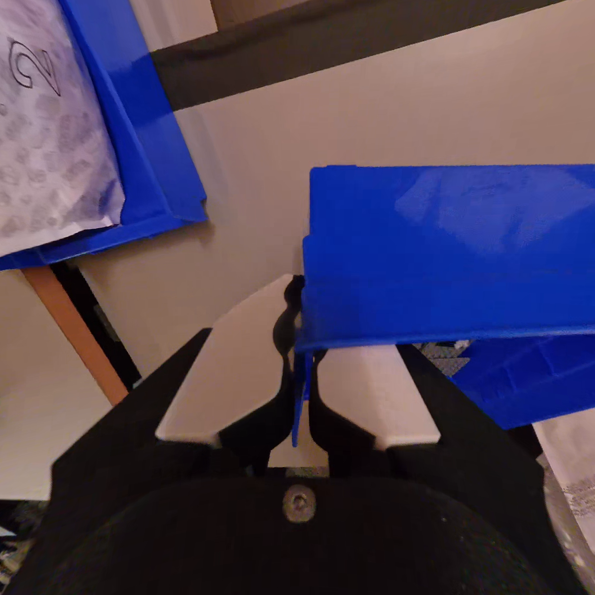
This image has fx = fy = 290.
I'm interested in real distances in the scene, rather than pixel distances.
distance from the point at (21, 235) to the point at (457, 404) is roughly 0.326 m
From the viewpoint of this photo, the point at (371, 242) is 0.107 m away.
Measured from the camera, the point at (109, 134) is 0.312 m away.
